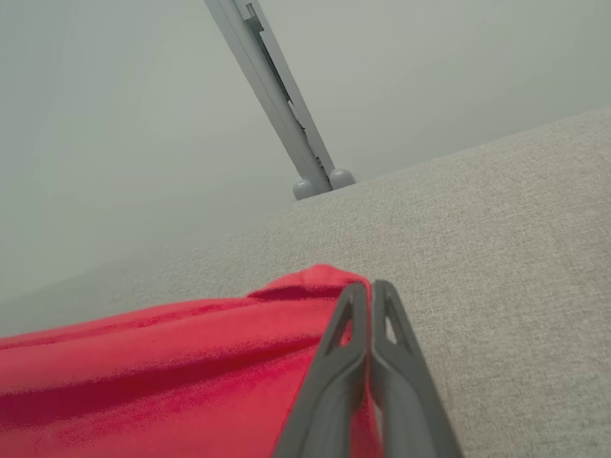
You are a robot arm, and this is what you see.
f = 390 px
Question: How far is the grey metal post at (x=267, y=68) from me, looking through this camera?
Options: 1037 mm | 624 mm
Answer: 624 mm

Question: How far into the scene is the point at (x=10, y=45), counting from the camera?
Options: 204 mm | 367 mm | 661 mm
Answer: 661 mm

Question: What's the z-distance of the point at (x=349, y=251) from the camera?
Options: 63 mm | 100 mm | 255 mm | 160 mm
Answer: 255 mm

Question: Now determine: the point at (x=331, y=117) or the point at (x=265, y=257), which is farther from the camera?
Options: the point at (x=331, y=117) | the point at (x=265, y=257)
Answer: the point at (x=331, y=117)

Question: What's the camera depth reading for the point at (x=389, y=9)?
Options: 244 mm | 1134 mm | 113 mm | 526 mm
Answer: 526 mm

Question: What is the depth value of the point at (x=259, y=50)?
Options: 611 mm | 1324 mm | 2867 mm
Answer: 611 mm

